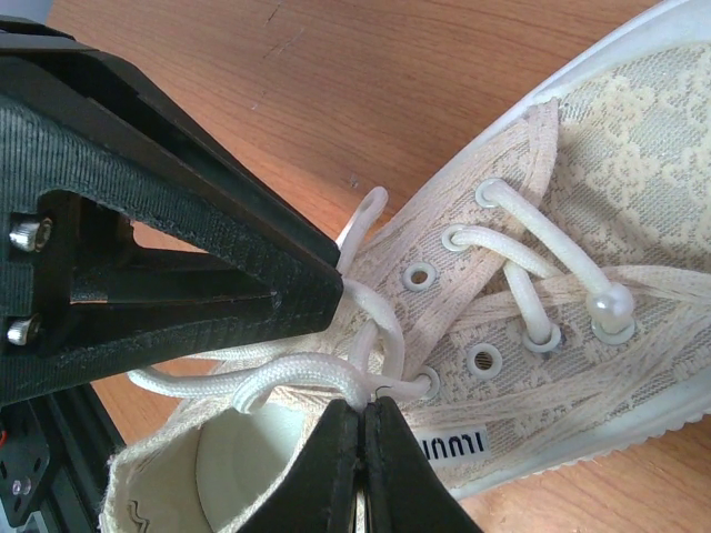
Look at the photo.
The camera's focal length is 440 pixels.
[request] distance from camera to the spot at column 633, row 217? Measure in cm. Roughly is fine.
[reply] 11 cm
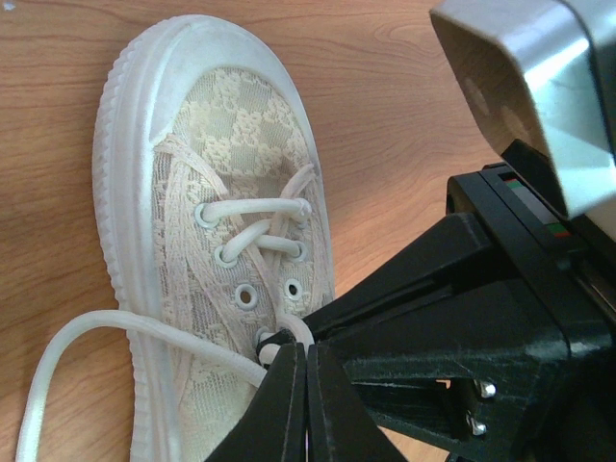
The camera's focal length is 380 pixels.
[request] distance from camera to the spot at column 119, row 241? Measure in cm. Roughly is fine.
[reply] 13 cm
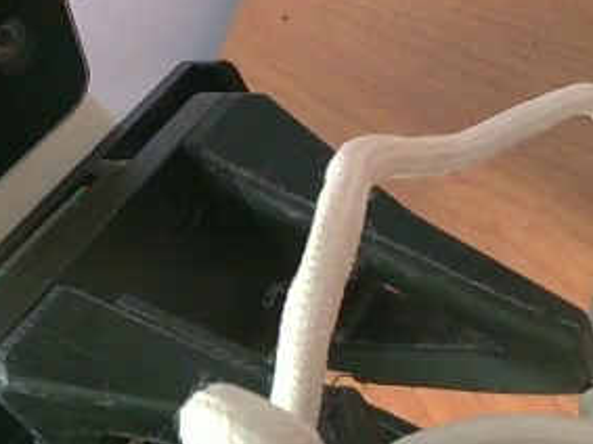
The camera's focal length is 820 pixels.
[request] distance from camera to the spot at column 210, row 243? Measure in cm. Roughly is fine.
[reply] 17 cm
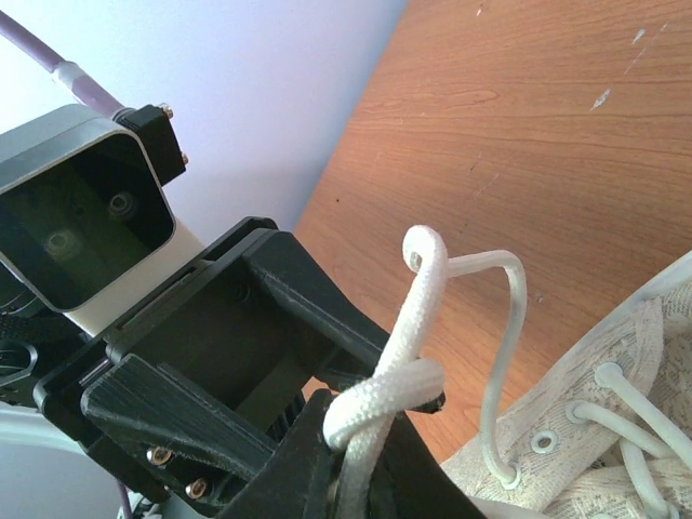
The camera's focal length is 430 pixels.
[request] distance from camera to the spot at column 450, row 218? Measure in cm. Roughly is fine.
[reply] 33 cm
